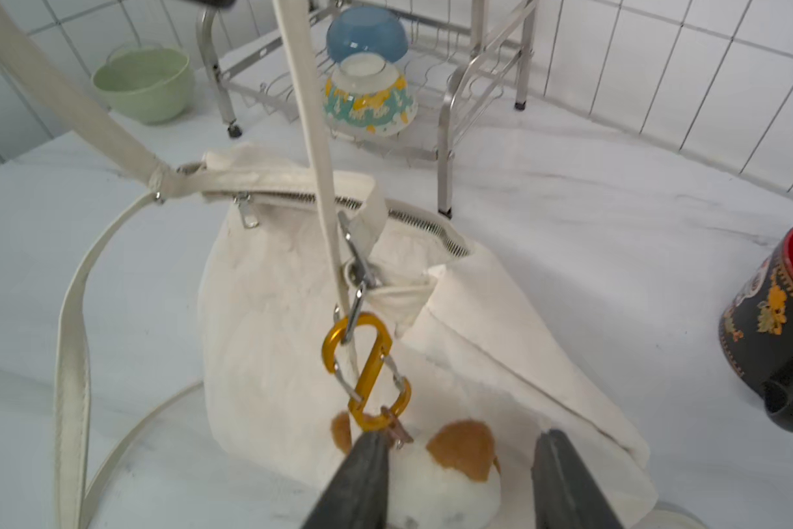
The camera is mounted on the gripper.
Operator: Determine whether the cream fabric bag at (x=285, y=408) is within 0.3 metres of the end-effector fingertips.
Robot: Yes
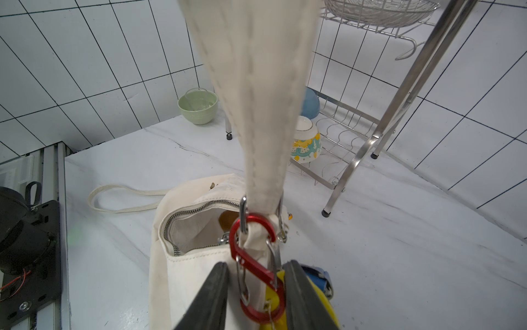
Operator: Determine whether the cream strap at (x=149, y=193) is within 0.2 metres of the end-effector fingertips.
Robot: No
